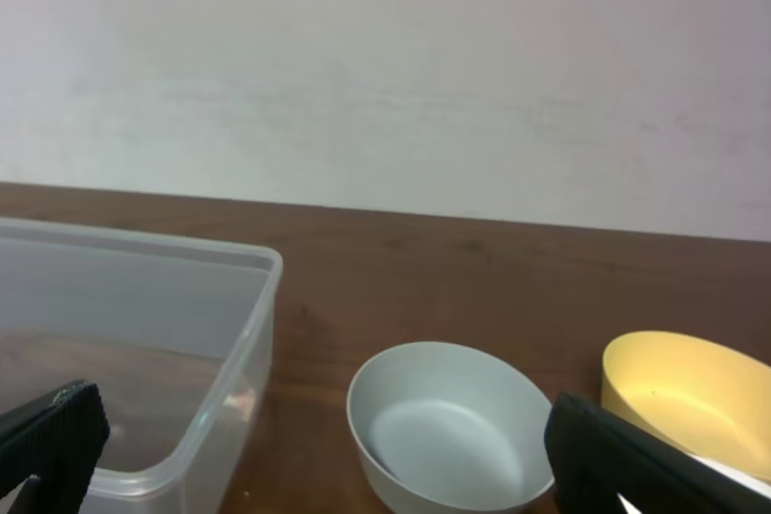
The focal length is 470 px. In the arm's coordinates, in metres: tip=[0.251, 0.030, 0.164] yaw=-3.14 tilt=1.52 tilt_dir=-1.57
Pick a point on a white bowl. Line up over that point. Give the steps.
White bowl: at (447, 411)
Where the gripper would land: below the picture
Error right in the picture ≈ 0.082 m
Error up in the picture ≈ 0.164 m
Picture right, in the arm's axes = (cos(yaw), sin(yaw)) = (cos(-3.14), sin(-3.14)) = (-1.000, -0.002)
Picture up, in the arm's axes = (-sin(yaw), cos(yaw)) = (0.002, -1.000)
Move = error right · picture right + error up · picture up = 0.082 · (-1.000, -0.002) + 0.164 · (0.002, -1.000) = (-0.082, -0.164) m
Goal = tip + move = (0.251, 0.030) + (-0.082, -0.164) = (0.169, -0.134) m
Length of the move = √((-0.082)² + (-0.164)²) = 0.183 m
Already lined up (within 0.02 m)? 0.183 ≥ 0.02, so no
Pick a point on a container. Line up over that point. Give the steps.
Container: at (19, 306)
Where the gripper would land: below the picture
Error right in the picture ≈ -0.254 m
Error up in the picture ≈ 0.247 m
Picture right, in the arm's axes = (cos(yaw), sin(yaw)) = (cos(-3.14), sin(-3.14)) = (-1.000, -0.002)
Picture up, in the arm's axes = (-sin(yaw), cos(yaw)) = (0.002, -1.000)
Move = error right · picture right + error up · picture up = -0.254 · (-1.000, -0.002) + 0.247 · (0.002, -1.000) = (0.254, -0.246) m
Goal = tip + move = (0.251, 0.030) + (0.254, -0.246) = (0.505, -0.216) m
Length of the move = √(0.254² + (-0.246)²) = 0.354 m
Already lined up (within 0.02 m)? 0.354 ≥ 0.02, so no
